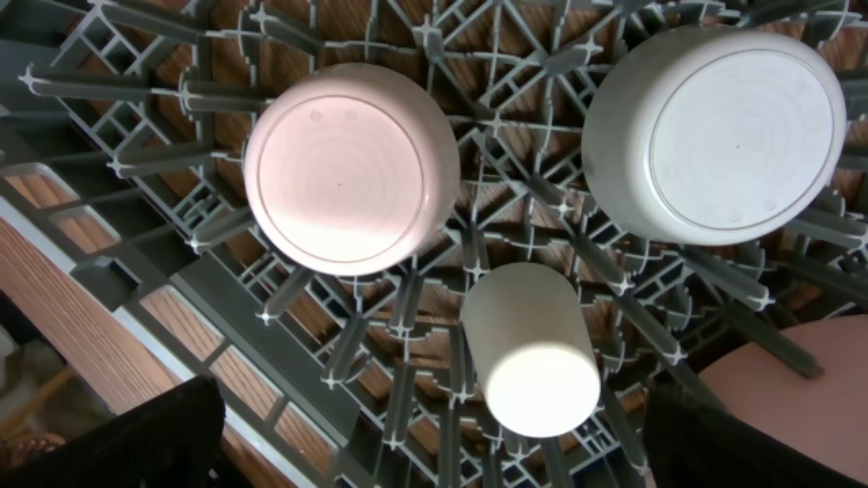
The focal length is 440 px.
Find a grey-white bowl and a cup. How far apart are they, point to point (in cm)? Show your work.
Grey-white bowl: at (718, 129), depth ≈ 19.9 cm
Cup: at (533, 366), depth ≈ 21.1 cm
Difference in the image plane ≈ 13.8 cm
Depth difference = 21.1 - 19.9 = 1.2 cm
Straight-line distance = √(difference in the image plane² + depth difference²) = √(13.8² + 1.2²) = 13.9 cm
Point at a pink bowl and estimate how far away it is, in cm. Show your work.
Position in the image: (350, 161)
Edges: (290, 87), (414, 252)
Size in the image = √((414 - 290)² + (252 - 87)²) = 206 px
Real size ≈ 9.7 cm
Distance from the camera = focal length · real size / size in the image = 440 · 9.7 / 206 = 20.7 cm
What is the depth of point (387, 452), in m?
0.33
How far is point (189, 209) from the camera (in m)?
0.30
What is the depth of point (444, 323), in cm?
32.7
